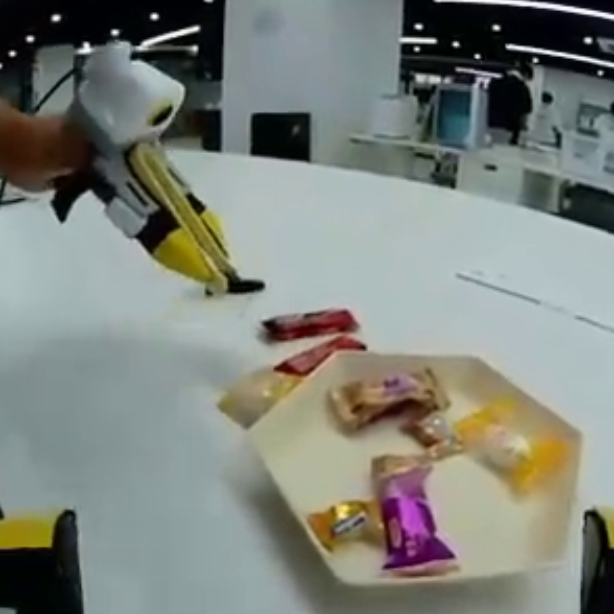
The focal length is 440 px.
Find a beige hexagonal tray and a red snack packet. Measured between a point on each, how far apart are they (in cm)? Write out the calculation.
Beige hexagonal tray: at (500, 531), depth ≈ 22.9 cm
Red snack packet: at (324, 322), depth ≈ 43.3 cm
Difference in the image plane ≈ 16.5 cm
Depth difference = 43.3 - 22.9 = 20.4 cm
Straight-line distance = √(difference in the image plane² + depth difference²) = √(16.5² + 20.4²) = 26.2 cm
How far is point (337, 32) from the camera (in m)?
2.478
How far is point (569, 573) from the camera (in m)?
0.201
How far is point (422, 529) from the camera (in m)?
0.211
